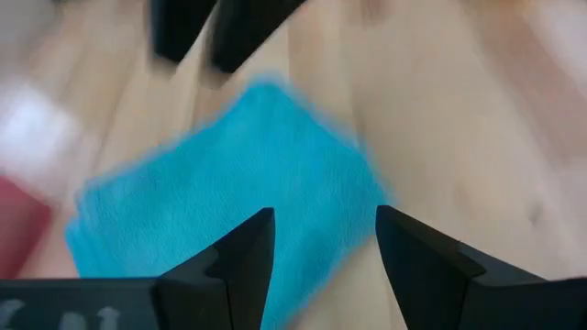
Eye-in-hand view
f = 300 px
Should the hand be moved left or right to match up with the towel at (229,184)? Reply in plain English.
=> Measured against the claw, the towel at (229,184) lies left.
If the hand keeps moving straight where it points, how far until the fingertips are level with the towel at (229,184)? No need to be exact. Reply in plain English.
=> The axial distance from the jaws to the towel at (229,184) is 7 centimeters.
